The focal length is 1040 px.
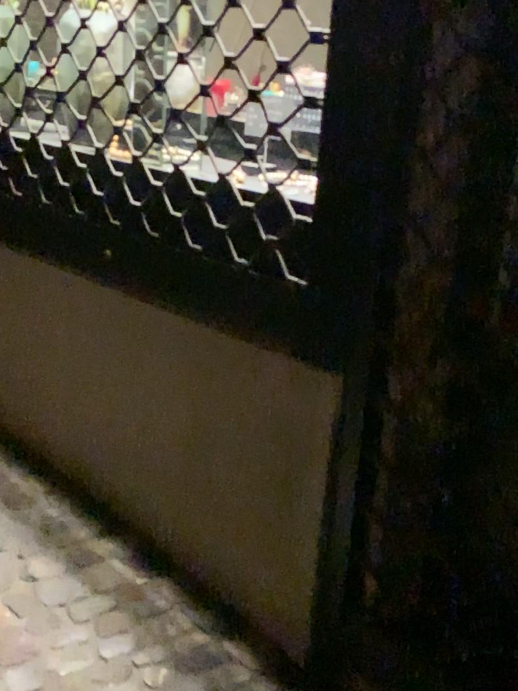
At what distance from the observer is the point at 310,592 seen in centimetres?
218

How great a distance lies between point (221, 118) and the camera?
2.24 metres

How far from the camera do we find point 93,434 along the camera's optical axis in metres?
2.76

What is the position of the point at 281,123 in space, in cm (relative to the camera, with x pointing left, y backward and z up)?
(-4, -212, 45)

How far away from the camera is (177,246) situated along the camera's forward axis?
2.44 meters

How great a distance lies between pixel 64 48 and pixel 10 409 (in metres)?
1.08

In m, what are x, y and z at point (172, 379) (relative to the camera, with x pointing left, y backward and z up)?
(0.21, -2.46, -0.08)

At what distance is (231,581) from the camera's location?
2.37 meters

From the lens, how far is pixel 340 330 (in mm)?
2039

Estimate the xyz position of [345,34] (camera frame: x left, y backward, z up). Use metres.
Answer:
(-0.16, -1.93, 0.57)

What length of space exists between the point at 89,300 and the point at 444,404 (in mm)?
1057

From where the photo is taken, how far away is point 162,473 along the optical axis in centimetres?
253

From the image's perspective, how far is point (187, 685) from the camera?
2.10 metres

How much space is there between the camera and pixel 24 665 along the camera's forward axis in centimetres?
210
